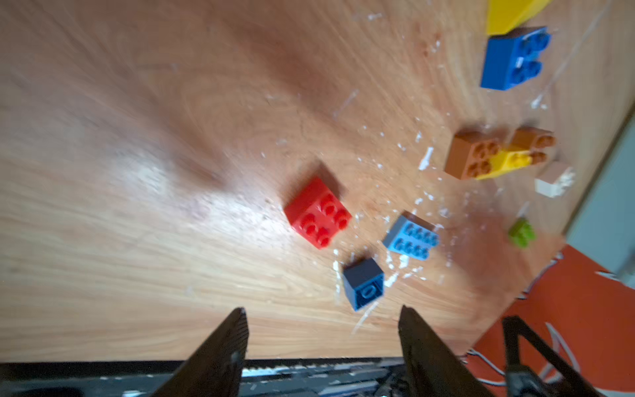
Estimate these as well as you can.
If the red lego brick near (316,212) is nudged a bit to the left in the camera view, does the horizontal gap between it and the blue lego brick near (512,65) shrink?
no
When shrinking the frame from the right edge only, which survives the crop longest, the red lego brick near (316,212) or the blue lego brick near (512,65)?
the red lego brick
